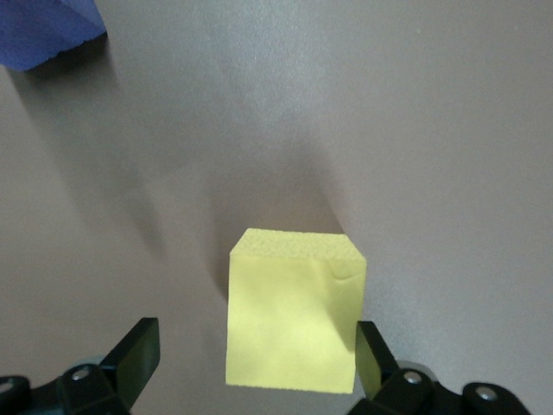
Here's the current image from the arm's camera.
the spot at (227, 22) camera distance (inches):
7.5
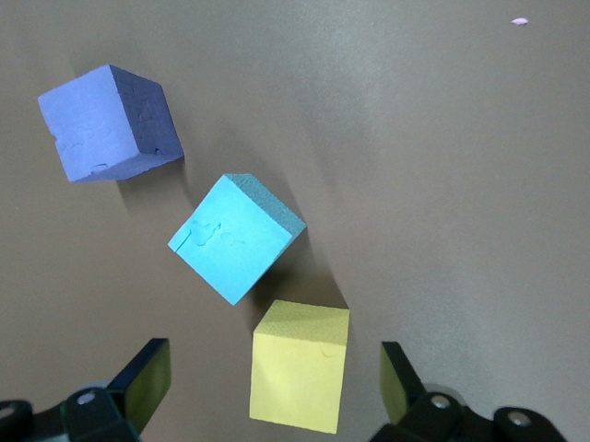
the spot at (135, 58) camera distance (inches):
10.9
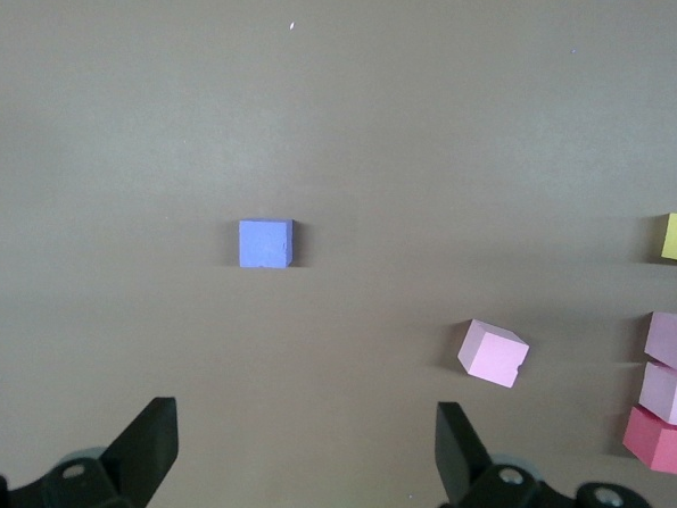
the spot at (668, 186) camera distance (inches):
23.1
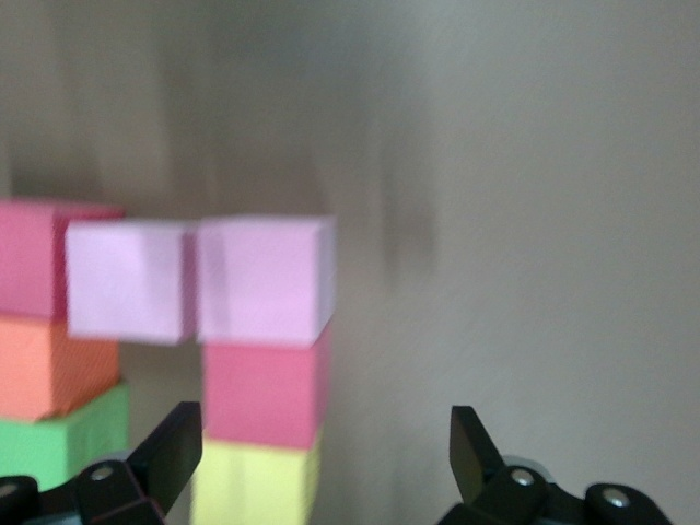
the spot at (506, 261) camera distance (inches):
10.3
